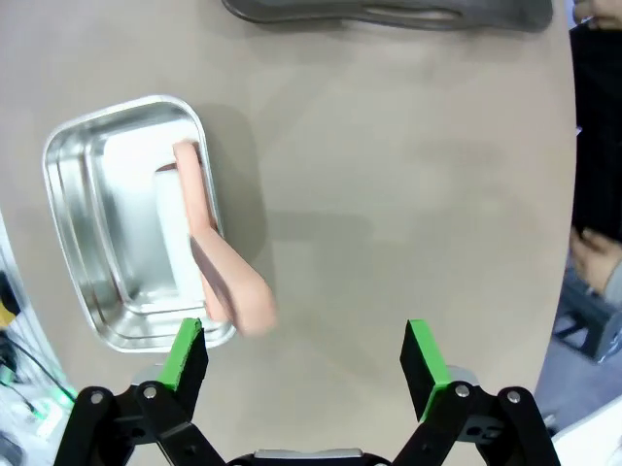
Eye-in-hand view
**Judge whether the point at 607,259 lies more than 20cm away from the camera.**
yes

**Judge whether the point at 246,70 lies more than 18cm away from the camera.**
yes

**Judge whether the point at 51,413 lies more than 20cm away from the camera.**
yes

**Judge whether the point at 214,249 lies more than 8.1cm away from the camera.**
yes

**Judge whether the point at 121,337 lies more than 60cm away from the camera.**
no

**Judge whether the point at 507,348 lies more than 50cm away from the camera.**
no

